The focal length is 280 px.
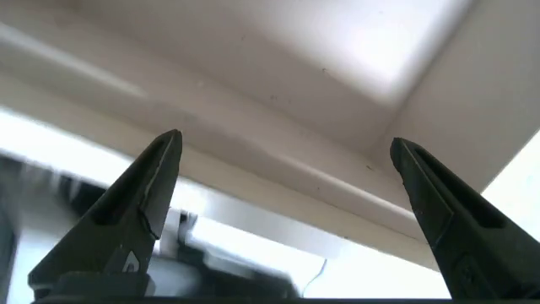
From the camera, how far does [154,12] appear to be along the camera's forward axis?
0.249 metres

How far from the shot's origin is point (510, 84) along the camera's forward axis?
0.208 metres

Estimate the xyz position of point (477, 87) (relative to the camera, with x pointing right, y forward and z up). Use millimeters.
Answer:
(178, 234, 54)

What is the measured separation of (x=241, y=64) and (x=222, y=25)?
0.040 m

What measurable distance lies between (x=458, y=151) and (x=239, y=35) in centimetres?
22.2

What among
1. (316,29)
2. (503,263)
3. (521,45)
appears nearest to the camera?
(503,263)

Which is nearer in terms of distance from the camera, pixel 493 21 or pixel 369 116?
pixel 493 21

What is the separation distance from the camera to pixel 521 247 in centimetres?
7.1

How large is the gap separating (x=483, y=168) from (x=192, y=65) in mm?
262

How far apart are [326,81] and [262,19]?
92 mm

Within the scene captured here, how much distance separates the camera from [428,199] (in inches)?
3.83

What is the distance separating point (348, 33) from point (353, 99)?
7.0 centimetres

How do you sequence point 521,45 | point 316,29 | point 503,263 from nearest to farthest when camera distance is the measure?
point 503,263 → point 521,45 → point 316,29

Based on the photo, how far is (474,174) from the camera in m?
0.208

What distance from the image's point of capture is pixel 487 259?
0.072 metres

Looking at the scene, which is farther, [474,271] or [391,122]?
[391,122]

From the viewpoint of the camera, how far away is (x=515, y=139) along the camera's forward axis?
192 mm

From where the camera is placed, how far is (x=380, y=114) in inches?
12.56

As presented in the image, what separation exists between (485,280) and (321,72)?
0.252 metres

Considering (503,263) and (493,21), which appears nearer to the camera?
(503,263)

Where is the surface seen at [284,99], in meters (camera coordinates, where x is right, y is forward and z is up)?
(0.017, 0.298, 0.055)

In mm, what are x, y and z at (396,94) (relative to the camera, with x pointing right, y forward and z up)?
(145, 313, 64)

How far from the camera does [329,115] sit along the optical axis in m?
0.315
